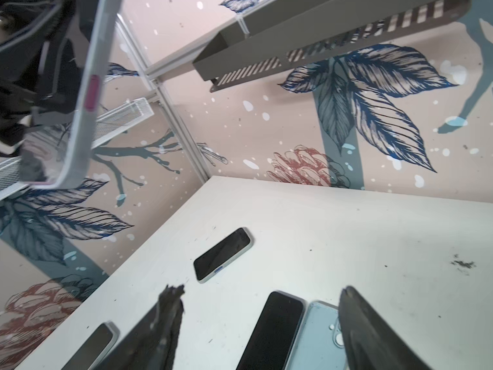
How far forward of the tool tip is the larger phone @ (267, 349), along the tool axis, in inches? The larger phone @ (267, 349) is 5.0in ahead.
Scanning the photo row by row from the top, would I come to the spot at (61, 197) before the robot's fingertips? Yes.
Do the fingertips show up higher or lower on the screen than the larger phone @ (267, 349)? In the image, the fingertips appear higher than the larger phone @ (267, 349).
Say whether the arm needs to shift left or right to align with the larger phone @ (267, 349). Looks like right.
